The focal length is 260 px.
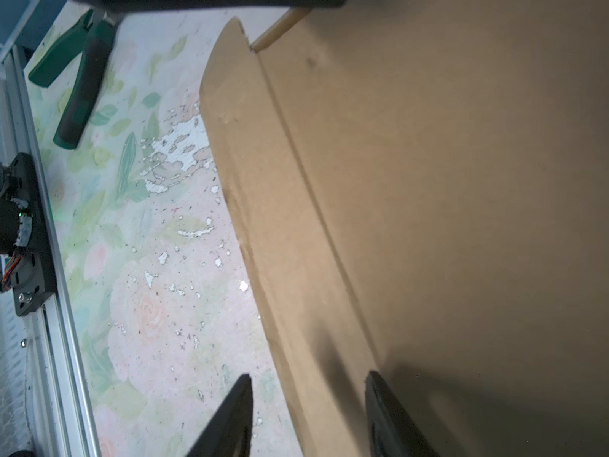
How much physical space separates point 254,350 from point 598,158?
0.195 metres

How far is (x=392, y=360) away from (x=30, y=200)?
45.0 centimetres

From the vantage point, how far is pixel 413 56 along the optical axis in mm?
109

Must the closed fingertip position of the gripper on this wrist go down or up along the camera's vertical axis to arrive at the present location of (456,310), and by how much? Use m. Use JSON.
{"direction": "up", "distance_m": 0.025}

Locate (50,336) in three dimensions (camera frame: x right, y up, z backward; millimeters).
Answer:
(-293, -117, -292)

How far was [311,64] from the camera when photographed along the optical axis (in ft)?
0.426

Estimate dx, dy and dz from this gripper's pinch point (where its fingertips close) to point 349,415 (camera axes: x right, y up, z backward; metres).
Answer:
(0.021, -0.025, -0.021)

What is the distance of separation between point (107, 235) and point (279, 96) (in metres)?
0.247

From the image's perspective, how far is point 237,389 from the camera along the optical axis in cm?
8.1

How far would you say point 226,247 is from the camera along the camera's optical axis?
0.206 metres

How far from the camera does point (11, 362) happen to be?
31.0cm

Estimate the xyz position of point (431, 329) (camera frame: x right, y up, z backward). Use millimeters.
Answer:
(50, -38, -100)

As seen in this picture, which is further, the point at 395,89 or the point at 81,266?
the point at 81,266

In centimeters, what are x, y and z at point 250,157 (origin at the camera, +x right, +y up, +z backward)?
(-3.2, 3.9, -15.4)

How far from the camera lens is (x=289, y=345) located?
0.133 m

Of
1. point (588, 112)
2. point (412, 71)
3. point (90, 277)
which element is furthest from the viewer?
point (90, 277)

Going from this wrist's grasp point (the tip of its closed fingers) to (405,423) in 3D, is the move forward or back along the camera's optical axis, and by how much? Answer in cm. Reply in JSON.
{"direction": "back", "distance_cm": 2.5}

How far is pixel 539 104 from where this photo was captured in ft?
0.297

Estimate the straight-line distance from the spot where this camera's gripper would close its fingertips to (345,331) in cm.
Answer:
3.3

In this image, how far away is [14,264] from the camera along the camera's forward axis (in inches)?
12.14

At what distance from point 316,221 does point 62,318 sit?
13.22 inches

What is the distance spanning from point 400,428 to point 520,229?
73mm

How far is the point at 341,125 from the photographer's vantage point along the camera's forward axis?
0.389 feet

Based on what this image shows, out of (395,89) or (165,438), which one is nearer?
(395,89)

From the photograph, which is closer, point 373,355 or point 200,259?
point 373,355

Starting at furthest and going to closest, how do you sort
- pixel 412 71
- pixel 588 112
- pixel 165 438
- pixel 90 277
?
pixel 90 277, pixel 165 438, pixel 412 71, pixel 588 112

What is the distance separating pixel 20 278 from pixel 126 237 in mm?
176
